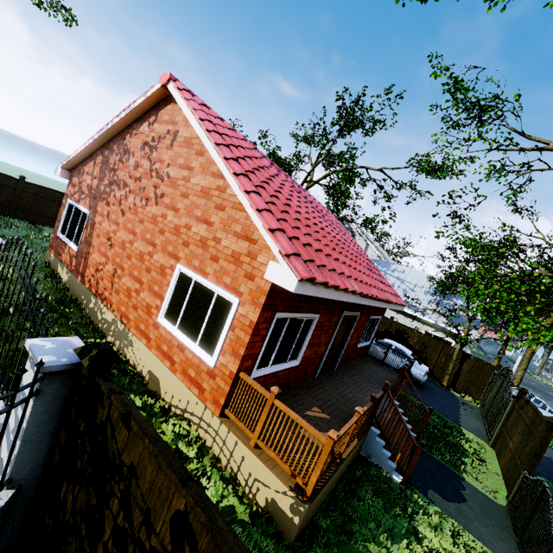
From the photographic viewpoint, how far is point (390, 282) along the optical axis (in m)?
22.7

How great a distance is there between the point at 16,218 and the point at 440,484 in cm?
2175

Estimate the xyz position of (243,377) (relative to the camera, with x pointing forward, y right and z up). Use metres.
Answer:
(4.91, -0.59, -1.79)

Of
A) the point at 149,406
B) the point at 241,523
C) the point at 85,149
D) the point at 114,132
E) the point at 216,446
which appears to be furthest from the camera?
the point at 85,149

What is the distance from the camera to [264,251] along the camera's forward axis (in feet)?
16.2

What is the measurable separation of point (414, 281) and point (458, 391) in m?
8.79

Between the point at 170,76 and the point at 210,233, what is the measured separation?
4.32 meters

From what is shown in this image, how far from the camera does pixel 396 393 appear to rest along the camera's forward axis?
9.23 metres

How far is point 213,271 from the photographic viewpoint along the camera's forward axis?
555cm

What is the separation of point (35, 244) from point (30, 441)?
41.9ft

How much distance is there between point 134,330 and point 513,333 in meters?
10.4

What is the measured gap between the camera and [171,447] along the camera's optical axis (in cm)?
491

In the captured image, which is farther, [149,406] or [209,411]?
[149,406]

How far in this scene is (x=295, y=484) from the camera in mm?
4223

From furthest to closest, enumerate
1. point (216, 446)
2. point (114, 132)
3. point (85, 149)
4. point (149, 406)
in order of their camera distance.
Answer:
point (85, 149) → point (114, 132) → point (149, 406) → point (216, 446)

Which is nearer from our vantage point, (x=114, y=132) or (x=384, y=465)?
(x=384, y=465)

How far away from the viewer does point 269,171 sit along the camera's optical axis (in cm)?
784

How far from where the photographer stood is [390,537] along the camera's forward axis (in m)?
4.92

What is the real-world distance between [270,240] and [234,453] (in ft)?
12.0

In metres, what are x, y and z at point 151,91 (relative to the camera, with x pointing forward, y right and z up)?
(7.21, -3.25, 4.83)

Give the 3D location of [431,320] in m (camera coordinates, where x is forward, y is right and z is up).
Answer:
(19.38, 10.87, -3.12)

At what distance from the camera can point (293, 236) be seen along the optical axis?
16.8 ft

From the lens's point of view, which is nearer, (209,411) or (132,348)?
(209,411)
